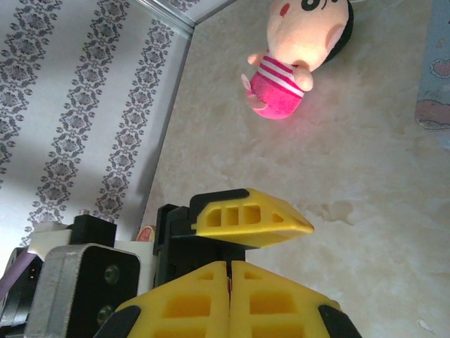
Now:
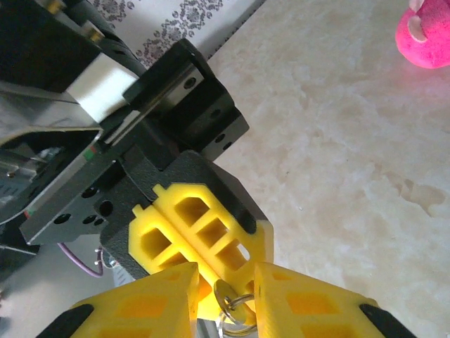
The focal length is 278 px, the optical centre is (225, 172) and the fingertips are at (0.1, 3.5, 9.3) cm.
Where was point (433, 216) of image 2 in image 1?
[353, 224]
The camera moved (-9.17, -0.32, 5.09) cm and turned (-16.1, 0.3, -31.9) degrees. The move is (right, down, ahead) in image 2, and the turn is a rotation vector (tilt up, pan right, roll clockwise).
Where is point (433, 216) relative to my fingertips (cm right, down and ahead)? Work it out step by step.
In image 1: (353, 224)
Lens distortion: small
Without the rotation = (353, 224) rotated by (16.1, -0.3, 31.9) degrees = (322, 206)
Parallax in x = 322 - 433 = -111 px
Pixels from centre = 322 - 225 = 97 px
Depth = (focal length × move right - pixels from centre × move ahead) / parallax = (278 × (-9.17) - 97 × 5.09) / (-111) = (-2549.26 - 493.73) / (-111) = -3042.99 / (-111) = 27.4 cm
Right of the camera ≈ 20.9 cm
Down from the camera ≈ 4.5 cm
Offset = (right, down, depth) - fingertips = (20.9, 4.5, 27.4) - (0.1, 3.5, 9.3) = (20.8, 1.0, 18.1) cm
Is that point where the fingertips would close? no
